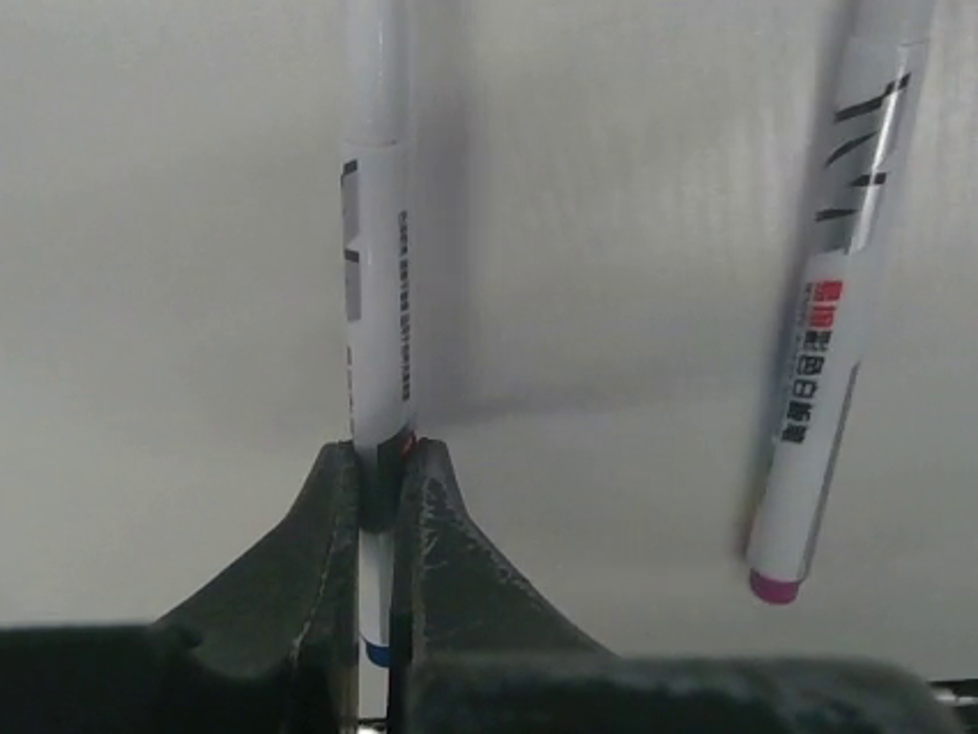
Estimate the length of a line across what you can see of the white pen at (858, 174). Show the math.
Actual size ≈ 1.0 cm
Edges: (823, 167), (897, 183)
Size in pixels = √((897 - 823)² + (183 - 167)²) = 76 px
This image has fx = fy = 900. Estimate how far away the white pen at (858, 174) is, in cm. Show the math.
Depth = focal length · actual size / size in pixels = 900 · 1.0 / 76 = 11.8 cm
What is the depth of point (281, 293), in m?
0.15
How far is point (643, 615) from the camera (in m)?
0.18
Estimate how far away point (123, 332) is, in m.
0.16
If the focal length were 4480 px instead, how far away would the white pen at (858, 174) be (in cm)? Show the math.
Depth = focal length · actual size / size in pixels = 4480 · 1.0 / 76 = 58.9 cm
